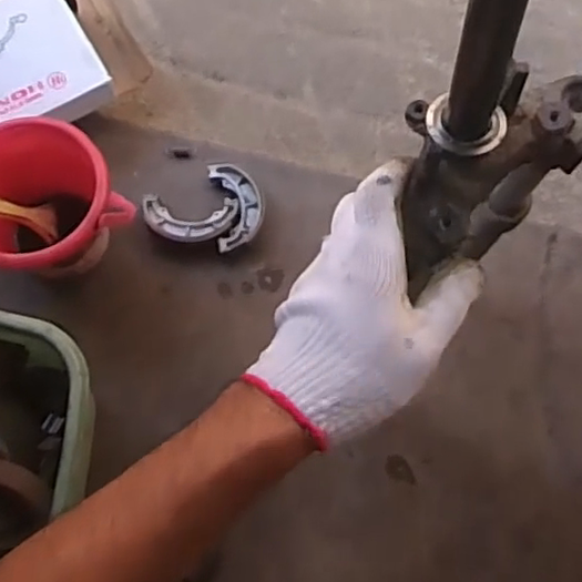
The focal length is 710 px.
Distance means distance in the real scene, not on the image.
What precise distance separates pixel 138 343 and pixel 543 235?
47.9 cm

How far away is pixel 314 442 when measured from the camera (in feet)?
1.126

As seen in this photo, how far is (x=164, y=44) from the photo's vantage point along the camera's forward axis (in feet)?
2.971

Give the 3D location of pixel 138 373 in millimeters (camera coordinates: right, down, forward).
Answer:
(-160, 86, 742)

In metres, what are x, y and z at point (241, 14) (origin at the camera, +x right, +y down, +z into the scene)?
(-0.067, -0.372, 0.945)

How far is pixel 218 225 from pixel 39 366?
0.248m

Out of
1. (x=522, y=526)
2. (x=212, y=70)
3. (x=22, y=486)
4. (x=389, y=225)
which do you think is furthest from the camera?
(x=212, y=70)

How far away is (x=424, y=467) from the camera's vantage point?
73.2cm

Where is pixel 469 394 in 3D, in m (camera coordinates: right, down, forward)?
(0.192, 0.111, 0.762)

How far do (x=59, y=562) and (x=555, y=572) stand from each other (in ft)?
1.872

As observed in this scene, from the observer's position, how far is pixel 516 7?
0.991 feet

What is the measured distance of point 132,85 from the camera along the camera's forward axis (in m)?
0.834

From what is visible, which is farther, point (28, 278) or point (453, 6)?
point (453, 6)

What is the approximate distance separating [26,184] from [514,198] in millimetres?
489

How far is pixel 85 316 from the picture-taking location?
769 millimetres

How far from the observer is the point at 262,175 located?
80.6 centimetres

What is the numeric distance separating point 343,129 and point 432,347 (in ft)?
1.805

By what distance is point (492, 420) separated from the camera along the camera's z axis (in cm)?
75.5

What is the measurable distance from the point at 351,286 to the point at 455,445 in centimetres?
44.4

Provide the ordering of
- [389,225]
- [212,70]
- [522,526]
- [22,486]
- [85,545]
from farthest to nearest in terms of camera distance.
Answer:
[212,70] → [522,526] → [22,486] → [389,225] → [85,545]

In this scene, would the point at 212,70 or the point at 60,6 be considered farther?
the point at 212,70

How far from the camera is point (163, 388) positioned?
0.735 m

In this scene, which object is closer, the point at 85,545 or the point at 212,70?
the point at 85,545
